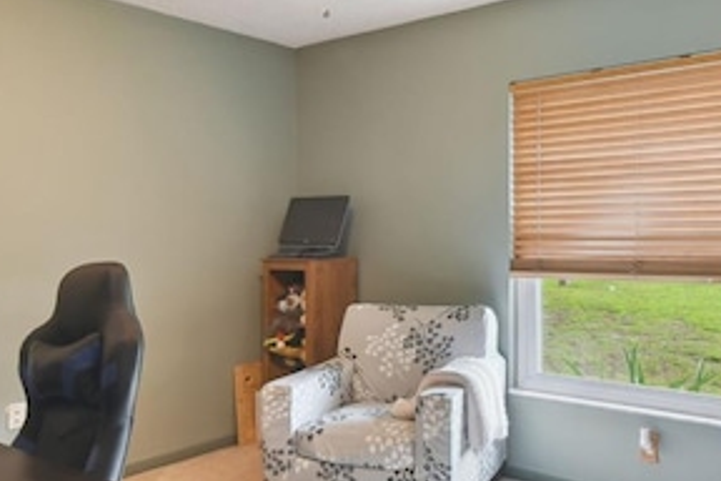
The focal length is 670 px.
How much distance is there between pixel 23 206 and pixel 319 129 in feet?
5.68

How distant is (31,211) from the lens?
11.1 feet

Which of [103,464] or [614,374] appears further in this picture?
[614,374]

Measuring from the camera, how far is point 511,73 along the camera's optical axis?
3382mm

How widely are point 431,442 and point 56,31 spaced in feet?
8.65

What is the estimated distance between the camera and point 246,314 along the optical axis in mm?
4235

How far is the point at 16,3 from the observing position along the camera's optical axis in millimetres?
3339

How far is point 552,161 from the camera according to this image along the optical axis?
3.25 meters

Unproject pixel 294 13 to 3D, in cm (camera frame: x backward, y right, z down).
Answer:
(-374, -33, -124)

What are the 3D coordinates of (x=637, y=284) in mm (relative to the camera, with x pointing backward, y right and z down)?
(-3037, 1319, 206)

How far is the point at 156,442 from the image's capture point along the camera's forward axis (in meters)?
3.78

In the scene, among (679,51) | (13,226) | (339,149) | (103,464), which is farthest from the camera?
(339,149)

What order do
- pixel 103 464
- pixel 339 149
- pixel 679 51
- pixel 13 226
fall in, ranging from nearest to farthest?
pixel 103 464, pixel 679 51, pixel 13 226, pixel 339 149

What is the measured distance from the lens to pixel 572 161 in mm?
3169

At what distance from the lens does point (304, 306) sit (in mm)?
3940

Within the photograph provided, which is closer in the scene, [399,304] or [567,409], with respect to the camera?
[567,409]

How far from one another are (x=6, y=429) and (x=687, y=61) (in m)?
3.46

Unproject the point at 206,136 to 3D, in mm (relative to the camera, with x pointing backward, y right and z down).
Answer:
(-4030, -852, -604)

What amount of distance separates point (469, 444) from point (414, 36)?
2262mm

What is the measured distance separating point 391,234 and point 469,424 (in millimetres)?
1431

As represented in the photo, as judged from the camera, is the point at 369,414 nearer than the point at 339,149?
Yes

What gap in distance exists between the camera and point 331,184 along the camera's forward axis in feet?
14.1

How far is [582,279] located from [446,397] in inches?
37.1
